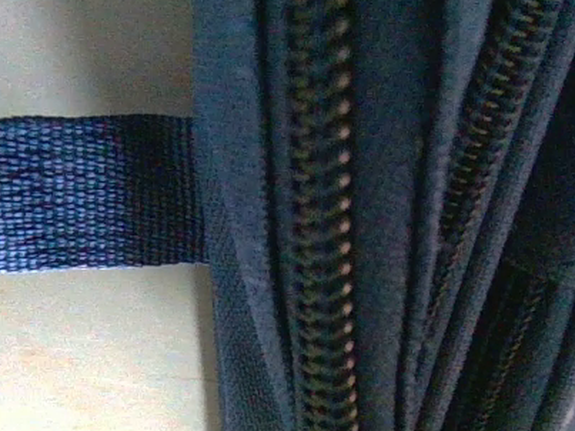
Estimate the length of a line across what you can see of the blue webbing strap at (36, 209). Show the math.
Real size: about 2.4 cm
Edge pixels: (36, 271), (38, 118)
Apparent size = sqrt((38 - 36)^2 + (271 - 118)^2) = 153 px
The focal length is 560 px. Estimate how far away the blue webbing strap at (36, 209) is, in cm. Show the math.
Depth = focal length * real size / apparent size = 560 * 2.4 / 153 = 8.8 cm
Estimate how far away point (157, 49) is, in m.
0.096
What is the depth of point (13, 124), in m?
0.081
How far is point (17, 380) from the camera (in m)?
0.100
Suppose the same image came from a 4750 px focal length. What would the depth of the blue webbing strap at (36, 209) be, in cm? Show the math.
Depth = focal length * real size / apparent size = 4750 * 2.4 / 153 = 74.5 cm
